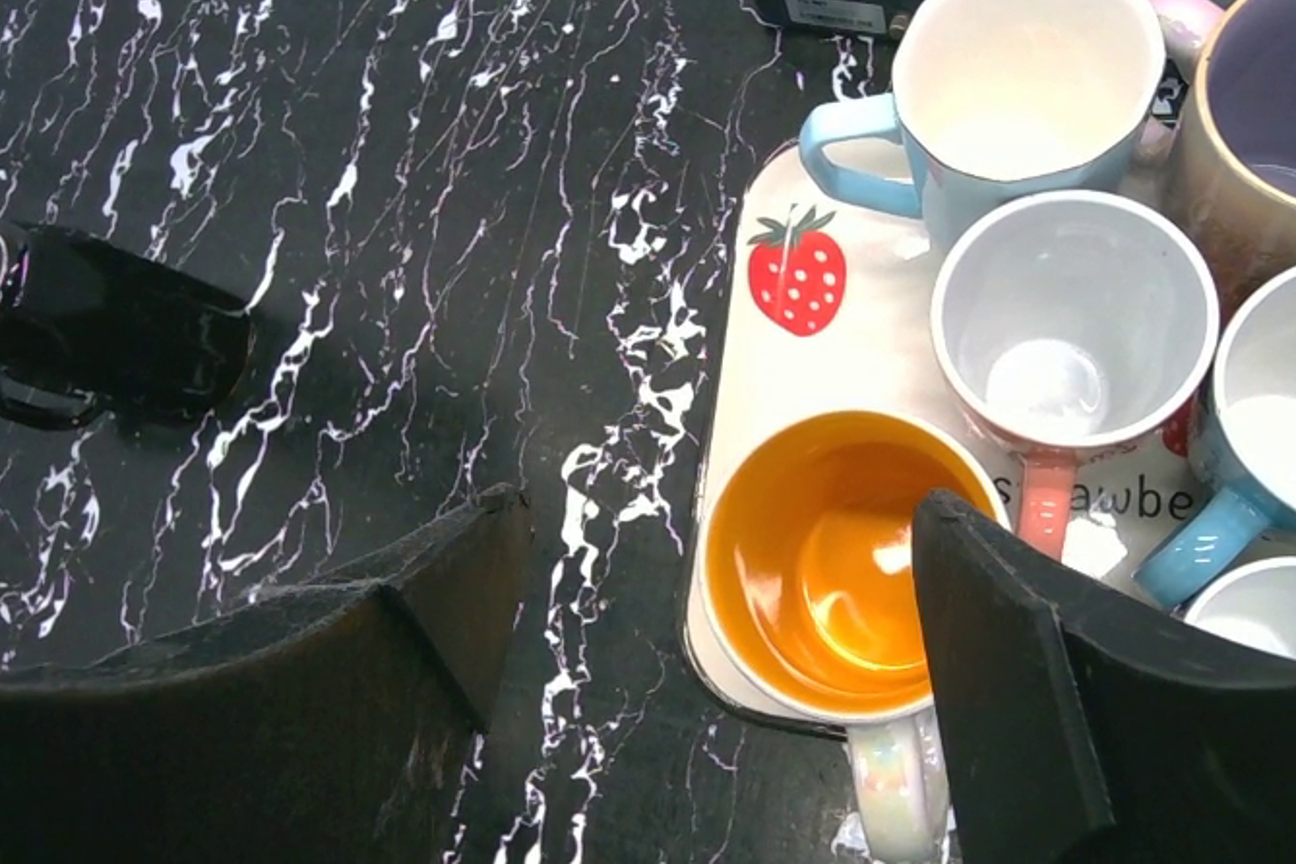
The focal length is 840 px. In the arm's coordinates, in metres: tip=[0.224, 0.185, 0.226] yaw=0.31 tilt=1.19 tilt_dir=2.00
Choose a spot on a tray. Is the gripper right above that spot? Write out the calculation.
Tray: at (857, 365)
Going straight down, the gripper lands at: (846, 574)
Error right in the image ≈ -0.006 m
Error up in the image ≈ 0.099 m
Image right, in the arm's axes = (cos(yaw), sin(yaw)) = (cos(0.31), sin(0.31)) = (0.952, 0.305)
Image up, in the arm's axes = (-sin(yaw), cos(yaw)) = (-0.305, 0.952)
Move = error right × image right + error up × image up = -0.006 × (0.952, 0.305) + 0.099 × (-0.305, 0.952) = (-0.036, 0.092) m
Goal = tip + move = (0.224, 0.185) + (-0.036, 0.092) = (0.188, 0.277) m
Distance to move = √((-0.036)² + 0.092²) = 0.099 m
Lined up (within 0.02 m)? 0.099 ≥ 0.02, so no
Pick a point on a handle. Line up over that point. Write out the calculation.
Handle: at (851, 119)
Going straight down, the gripper lands at: (846, 574)
Error right in the image ≈ 0.012 m
Error up in the image ≈ 0.152 m
Image right, in the arm's axes = (cos(yaw), sin(yaw)) = (cos(0.31), sin(0.31)) = (0.952, 0.305)
Image up, in the arm's axes = (-sin(yaw), cos(yaw)) = (-0.305, 0.952)
Move = error right × image right + error up × image up = 0.012 × (0.952, 0.305) + 0.152 × (-0.305, 0.952) = (-0.035, 0.148) m
Goal = tip + move = (0.224, 0.185) + (-0.035, 0.148) = (0.189, 0.333) m
Distance to move = √((-0.035)² + 0.148²) = 0.152 m
Already lined up (within 0.02 m)? 0.152 ≥ 0.02, so no
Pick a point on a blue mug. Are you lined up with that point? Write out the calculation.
Blue mug: at (1027, 61)
Going straight down, the gripper lands at: (846, 574)
Error right in the image ≈ 0.070 m
Error up in the image ≈ 0.154 m
Image right, in the arm's axes = (cos(yaw), sin(yaw)) = (cos(0.31), sin(0.31)) = (0.952, 0.305)
Image up, in the arm's axes = (-sin(yaw), cos(yaw)) = (-0.305, 0.952)
Move = error right × image right + error up × image up = 0.070 × (0.952, 0.305) + 0.154 × (-0.305, 0.952) = (0.020, 0.168) m
Goal = tip + move = (0.224, 0.185) + (0.020, 0.168) = (0.244, 0.353) m
Distance to move = √(0.020² + 0.168²) = 0.169 m
Lined up (within 0.02 m)? 0.169 ≥ 0.02, so no
